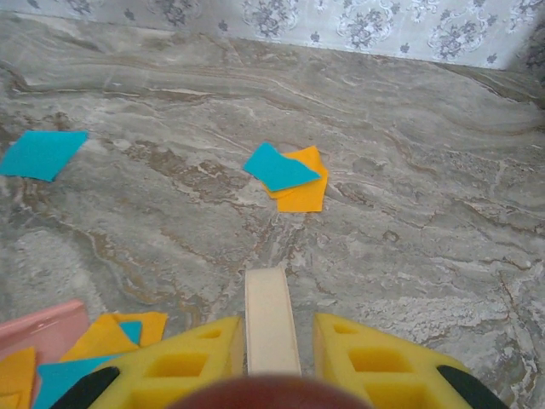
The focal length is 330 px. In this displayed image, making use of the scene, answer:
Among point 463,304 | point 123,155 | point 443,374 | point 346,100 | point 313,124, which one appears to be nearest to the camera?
point 443,374

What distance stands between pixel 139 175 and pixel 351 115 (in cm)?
23.1

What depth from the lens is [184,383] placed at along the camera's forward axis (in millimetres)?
60

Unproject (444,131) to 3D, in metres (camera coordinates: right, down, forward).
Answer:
(0.190, -0.082, 0.369)

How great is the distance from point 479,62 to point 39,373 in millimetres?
562

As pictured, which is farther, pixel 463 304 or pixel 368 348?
pixel 463 304

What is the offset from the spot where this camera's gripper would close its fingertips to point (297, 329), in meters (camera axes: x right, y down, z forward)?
(0.017, 0.057, 0.153)

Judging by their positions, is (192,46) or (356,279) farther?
(192,46)

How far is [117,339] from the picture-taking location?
231mm

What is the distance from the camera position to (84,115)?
0.336m

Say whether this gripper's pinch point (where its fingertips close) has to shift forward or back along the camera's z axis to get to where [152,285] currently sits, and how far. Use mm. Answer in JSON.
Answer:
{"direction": "forward", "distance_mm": 161}

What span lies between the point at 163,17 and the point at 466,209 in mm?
410

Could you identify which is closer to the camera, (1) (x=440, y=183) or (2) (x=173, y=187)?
(2) (x=173, y=187)

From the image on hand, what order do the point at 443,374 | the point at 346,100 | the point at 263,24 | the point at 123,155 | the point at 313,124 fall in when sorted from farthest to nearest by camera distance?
the point at 263,24 > the point at 346,100 > the point at 313,124 > the point at 123,155 > the point at 443,374

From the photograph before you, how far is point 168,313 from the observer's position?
0.801 ft

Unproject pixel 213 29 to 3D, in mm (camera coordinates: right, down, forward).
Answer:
(-76, -221, 417)

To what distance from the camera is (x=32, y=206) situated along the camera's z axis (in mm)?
279

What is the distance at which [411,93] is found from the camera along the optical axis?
0.398 meters

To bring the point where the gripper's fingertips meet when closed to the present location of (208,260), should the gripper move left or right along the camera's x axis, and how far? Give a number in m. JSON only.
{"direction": "left", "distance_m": 0.054}

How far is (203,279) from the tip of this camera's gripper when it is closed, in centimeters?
17.7

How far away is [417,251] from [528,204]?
138 millimetres

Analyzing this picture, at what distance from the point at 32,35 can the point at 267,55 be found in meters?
0.281

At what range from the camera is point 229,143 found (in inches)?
13.13

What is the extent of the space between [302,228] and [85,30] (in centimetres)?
36.9

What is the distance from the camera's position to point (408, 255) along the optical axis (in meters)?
0.286

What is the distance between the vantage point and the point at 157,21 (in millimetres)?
413

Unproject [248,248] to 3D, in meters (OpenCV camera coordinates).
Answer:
(-0.021, 0.036, 0.277)
